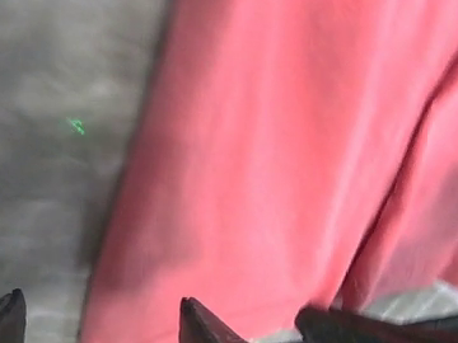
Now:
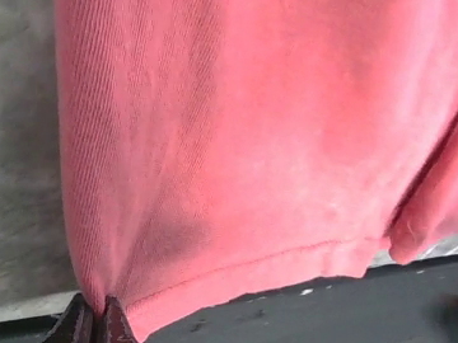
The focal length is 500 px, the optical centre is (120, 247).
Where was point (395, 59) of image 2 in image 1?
[323, 189]
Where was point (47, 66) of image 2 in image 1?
[101, 196]
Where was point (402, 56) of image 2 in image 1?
[328, 187]
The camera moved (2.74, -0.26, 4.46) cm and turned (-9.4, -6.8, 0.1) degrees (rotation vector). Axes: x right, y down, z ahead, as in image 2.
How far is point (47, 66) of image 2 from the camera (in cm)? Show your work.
Match in image 1: (101, 196)
Lens distortion: small
Without the rotation = (101, 196) rotated by (9.4, 6.8, -0.1) degrees = (161, 111)
Shift in x = 161 - 47 = 114 px
Pixels from centre = 161 - 120 = 41 px
Depth = (focal length · move right - pixels from centre · move ahead) / shift = (500 · 2.74 - 41 · 4.46) / 114 = (1370 - 182.86) / 114 = 1187.14 / 114 = 10.4 cm
